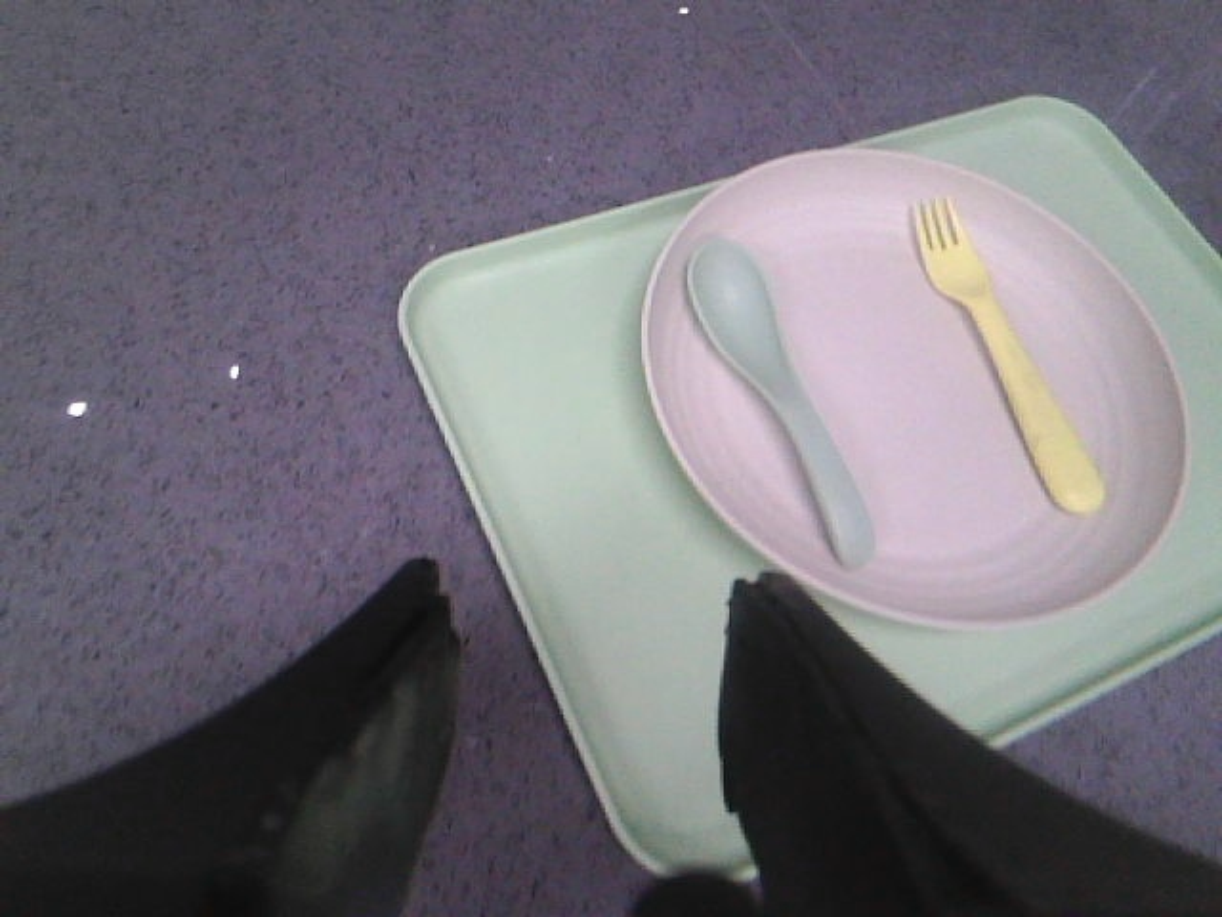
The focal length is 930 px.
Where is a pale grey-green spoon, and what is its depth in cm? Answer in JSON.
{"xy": [783, 392], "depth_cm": 37.5}
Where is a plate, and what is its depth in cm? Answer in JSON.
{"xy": [917, 383], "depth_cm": 40.4}
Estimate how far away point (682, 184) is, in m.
0.445
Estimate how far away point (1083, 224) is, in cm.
46.3
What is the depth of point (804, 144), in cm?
46.9
